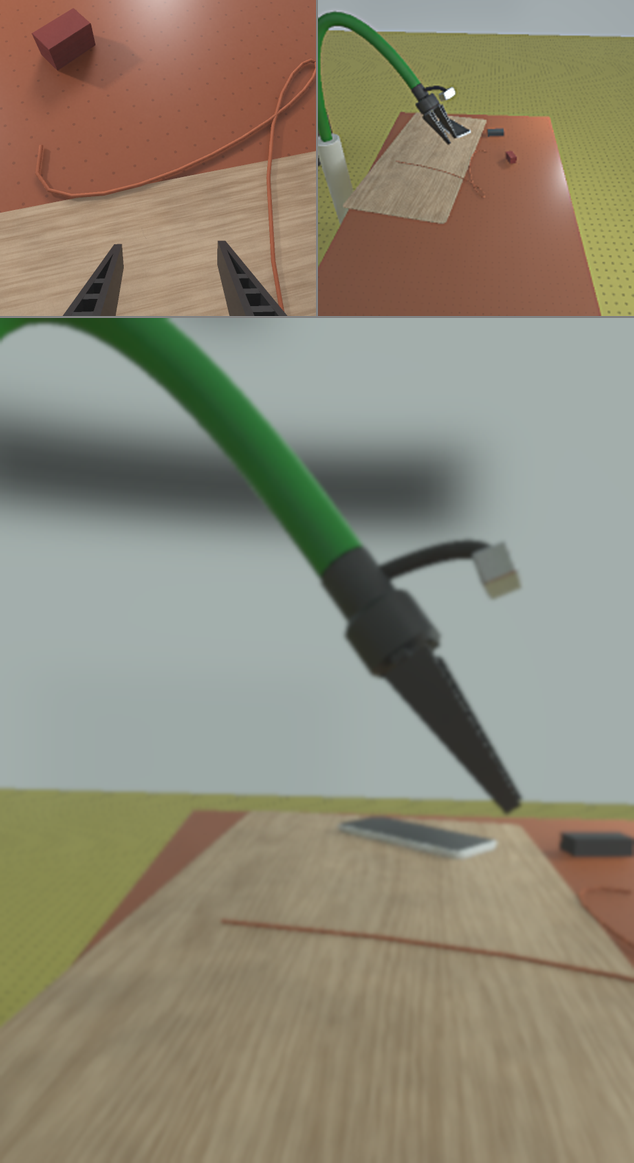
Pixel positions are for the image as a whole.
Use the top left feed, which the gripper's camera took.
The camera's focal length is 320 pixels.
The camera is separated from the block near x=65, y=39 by 26 centimetres.
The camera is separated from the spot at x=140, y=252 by 22 centimetres.
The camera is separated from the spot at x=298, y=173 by 25 centimetres.
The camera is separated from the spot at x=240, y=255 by 22 centimetres.
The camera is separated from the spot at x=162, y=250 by 22 centimetres.
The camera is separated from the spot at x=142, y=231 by 23 centimetres.
